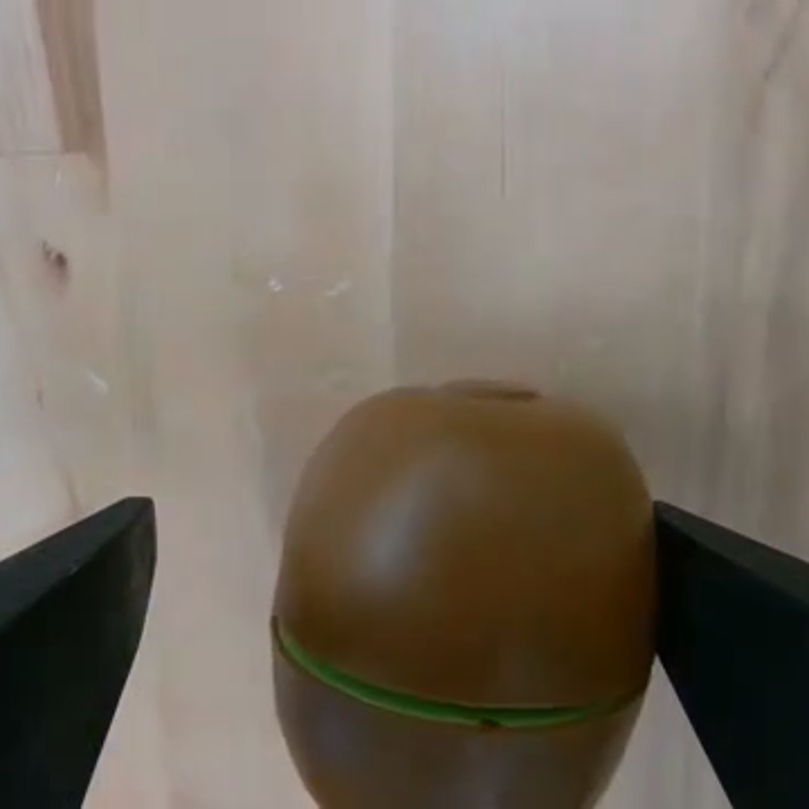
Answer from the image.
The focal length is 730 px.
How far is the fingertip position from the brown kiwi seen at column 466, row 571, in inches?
roughly 1.0 in
